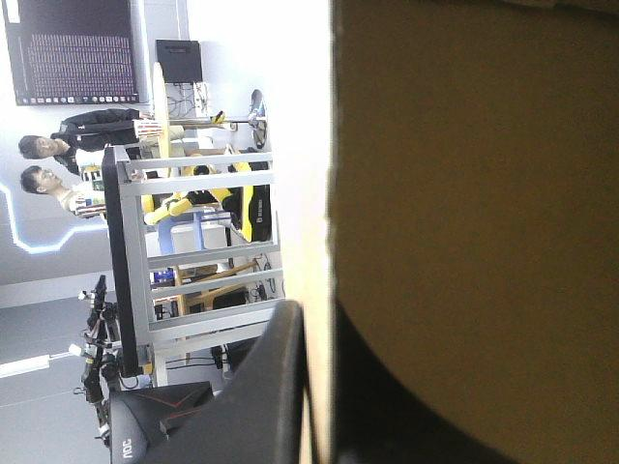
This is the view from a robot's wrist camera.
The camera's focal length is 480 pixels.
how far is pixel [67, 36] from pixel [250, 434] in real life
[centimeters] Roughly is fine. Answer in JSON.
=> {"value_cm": 638}
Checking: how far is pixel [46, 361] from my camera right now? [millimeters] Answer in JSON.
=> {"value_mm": 2275}
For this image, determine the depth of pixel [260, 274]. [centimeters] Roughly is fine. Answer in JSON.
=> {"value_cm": 333}
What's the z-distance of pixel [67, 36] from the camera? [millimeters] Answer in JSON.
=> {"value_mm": 5487}
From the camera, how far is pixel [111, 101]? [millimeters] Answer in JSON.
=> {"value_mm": 5780}
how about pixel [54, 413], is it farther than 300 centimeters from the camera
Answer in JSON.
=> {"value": true}
